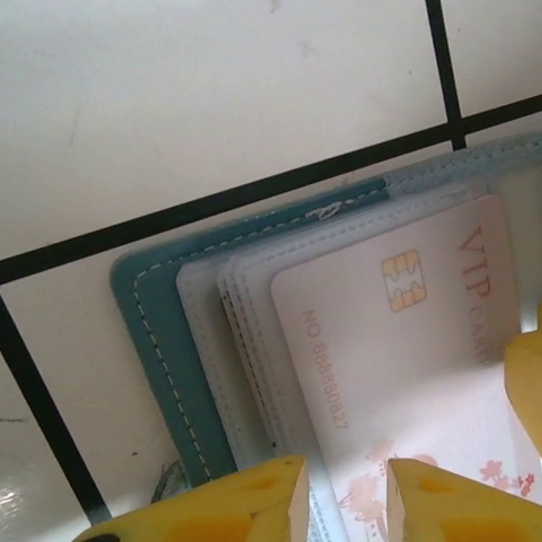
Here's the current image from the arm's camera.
### How much approach distance remains between the fingertips and the card holder near column 157, row 330?
approx. 0.6in

### Gripper needs to face the white credit card near column 409, row 355. What's the shift across and up/down?
right by 0.5in; up by 0.4in

### Left or right of the claw is the card holder near column 157, row 330?
left

### What depth does the camera see the white credit card near column 409, row 355 at?
approx. 4.4in

